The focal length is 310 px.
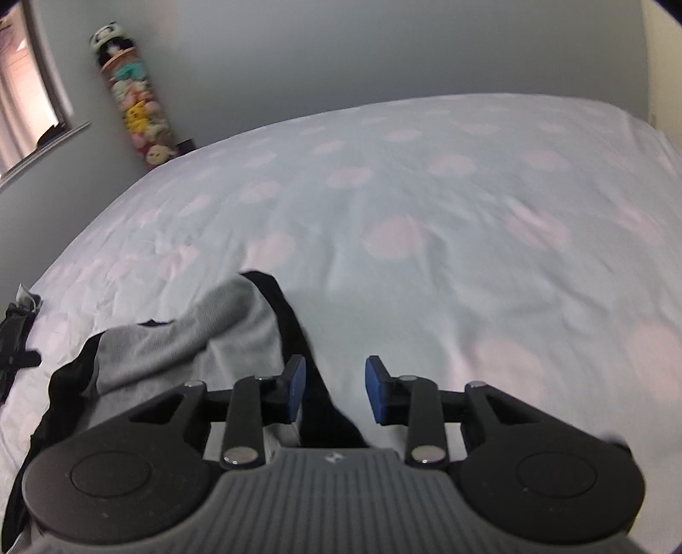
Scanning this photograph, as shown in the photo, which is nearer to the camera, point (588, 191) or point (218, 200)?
point (588, 191)

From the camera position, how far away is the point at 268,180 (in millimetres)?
524

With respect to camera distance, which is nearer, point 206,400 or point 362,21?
point 206,400

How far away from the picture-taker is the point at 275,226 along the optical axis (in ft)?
1.315

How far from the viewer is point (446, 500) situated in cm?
4.3

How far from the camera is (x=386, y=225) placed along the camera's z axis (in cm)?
33.8

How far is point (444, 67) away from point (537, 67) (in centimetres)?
48.6

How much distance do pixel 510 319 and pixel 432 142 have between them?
384mm

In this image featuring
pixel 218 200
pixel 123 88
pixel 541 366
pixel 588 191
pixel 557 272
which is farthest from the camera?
pixel 123 88

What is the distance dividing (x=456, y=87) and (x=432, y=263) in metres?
1.431

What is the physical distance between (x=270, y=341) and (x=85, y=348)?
0.243 metres

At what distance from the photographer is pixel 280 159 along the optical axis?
0.603 metres

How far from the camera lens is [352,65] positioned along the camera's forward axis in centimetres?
128.6

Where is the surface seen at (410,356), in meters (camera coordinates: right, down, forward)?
(0.054, 0.048, 0.219)

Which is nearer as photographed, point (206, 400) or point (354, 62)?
point (206, 400)

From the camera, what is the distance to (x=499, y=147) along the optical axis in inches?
16.54

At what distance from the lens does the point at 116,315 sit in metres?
0.363

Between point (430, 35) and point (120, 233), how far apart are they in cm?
148.9

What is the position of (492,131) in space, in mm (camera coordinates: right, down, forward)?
(285, -285, 474)

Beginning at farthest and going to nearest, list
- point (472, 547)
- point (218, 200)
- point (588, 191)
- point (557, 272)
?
point (218, 200) > point (588, 191) > point (557, 272) > point (472, 547)

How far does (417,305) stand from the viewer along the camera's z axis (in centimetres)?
25.0

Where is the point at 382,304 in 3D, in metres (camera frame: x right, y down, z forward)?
(0.040, 0.013, 0.261)

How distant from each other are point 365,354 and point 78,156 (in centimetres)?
198.5
